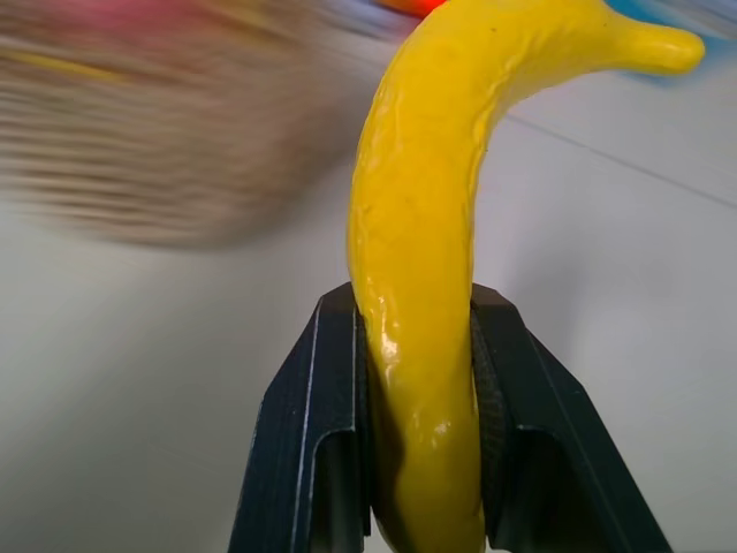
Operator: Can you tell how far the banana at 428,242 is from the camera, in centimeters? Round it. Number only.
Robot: 7
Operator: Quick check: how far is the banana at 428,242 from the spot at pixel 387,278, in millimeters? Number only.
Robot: 9
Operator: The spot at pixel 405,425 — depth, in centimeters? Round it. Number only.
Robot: 6
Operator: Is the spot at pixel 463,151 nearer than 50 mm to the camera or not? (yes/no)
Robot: no
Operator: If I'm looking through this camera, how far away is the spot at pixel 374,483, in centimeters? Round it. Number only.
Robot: 6
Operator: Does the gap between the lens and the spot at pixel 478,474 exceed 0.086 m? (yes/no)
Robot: no
